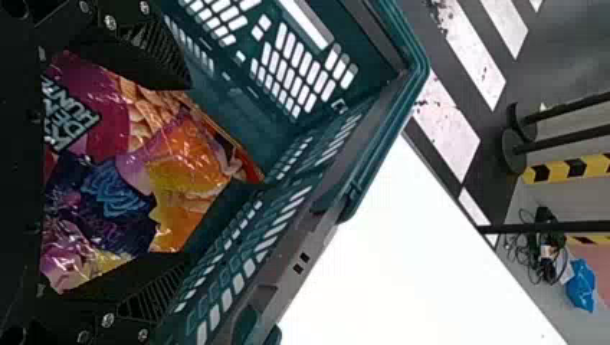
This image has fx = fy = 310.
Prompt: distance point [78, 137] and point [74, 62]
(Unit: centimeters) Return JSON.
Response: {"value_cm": 4.9}

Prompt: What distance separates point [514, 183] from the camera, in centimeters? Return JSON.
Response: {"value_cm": 212.2}

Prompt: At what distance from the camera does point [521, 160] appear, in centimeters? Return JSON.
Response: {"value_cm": 215.4}

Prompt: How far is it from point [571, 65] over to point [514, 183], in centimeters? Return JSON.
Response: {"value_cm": 217.8}

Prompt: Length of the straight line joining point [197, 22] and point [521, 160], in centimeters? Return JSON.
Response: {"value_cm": 247.3}

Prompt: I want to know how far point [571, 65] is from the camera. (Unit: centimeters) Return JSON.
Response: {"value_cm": 327.9}

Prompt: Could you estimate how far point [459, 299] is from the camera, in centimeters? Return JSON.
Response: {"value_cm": 41.7}

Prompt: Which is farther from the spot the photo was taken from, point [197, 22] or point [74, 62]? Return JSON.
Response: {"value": "point [197, 22]"}

